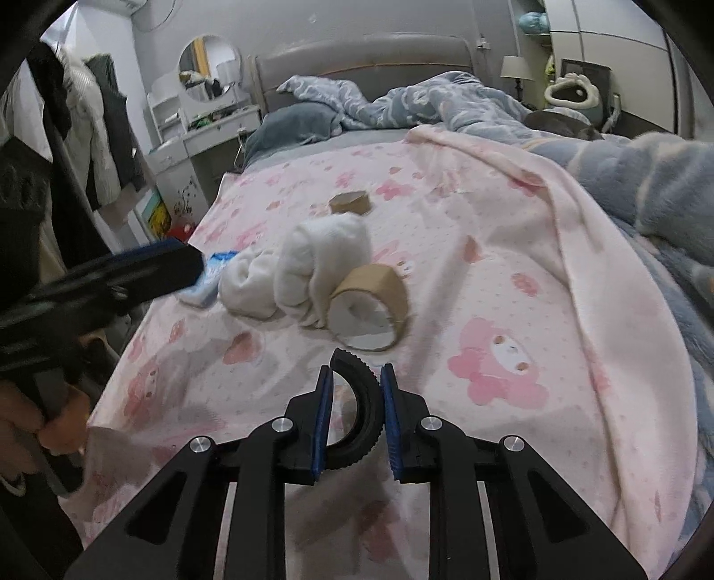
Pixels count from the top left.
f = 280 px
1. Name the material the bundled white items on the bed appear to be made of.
Soft fabric
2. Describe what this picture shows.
A black gripper holds a curved black object over a bed with a pink patterned blanket, where a brown roll and some white bundles lie, with a mirror and hanging clothes in the background.
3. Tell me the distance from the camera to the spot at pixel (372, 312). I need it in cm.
13.7
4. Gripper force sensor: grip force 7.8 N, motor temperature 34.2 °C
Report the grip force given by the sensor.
The grip force is 7.8 N.
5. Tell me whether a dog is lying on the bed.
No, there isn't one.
